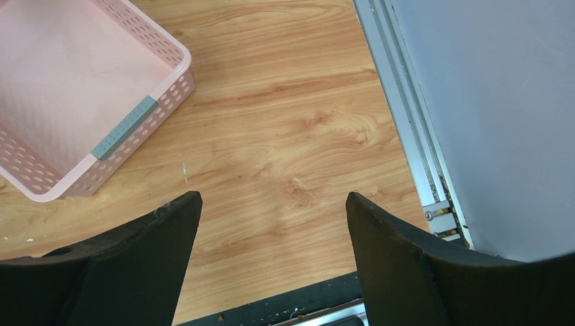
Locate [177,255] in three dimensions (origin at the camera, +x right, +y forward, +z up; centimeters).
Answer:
(-4.3, 11.8, -3.8)

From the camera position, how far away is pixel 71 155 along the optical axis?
35.5 cm

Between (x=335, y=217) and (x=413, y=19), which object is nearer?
(x=335, y=217)

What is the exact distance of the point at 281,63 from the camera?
41.0cm

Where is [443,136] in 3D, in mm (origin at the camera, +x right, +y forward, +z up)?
(246, 451, 38)

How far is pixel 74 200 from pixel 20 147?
0.083 m

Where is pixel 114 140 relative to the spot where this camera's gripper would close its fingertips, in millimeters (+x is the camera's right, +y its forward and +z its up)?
(-162, 136, 39)

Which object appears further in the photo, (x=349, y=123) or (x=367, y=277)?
(x=349, y=123)

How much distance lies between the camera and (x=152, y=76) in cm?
38.4

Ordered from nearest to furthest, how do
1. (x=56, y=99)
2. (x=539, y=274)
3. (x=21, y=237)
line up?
(x=539, y=274) < (x=21, y=237) < (x=56, y=99)

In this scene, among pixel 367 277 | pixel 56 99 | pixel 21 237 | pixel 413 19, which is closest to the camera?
pixel 367 277

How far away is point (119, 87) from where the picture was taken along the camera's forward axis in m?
0.377

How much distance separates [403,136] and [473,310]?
0.398 meters

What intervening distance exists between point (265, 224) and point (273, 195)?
37 millimetres

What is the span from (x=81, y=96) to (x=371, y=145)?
38.5cm

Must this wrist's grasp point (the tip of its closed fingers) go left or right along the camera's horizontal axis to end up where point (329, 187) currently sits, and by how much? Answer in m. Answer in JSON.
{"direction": "right", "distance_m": 0.065}

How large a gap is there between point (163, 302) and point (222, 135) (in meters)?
0.293

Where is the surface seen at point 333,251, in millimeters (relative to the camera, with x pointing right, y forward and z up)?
(62, 370, -115)

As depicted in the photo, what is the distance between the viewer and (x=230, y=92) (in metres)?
0.395

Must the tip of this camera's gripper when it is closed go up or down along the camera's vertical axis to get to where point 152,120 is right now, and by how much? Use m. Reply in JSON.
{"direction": "up", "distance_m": 0.067}

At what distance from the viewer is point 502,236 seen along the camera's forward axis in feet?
1.267

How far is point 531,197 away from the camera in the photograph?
33.3cm

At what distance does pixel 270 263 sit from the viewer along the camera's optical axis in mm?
359

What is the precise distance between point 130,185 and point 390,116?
35.7cm

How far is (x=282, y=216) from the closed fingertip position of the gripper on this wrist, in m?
0.228

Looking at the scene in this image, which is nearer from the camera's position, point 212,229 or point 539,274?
point 539,274

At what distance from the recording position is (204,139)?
14.93 inches
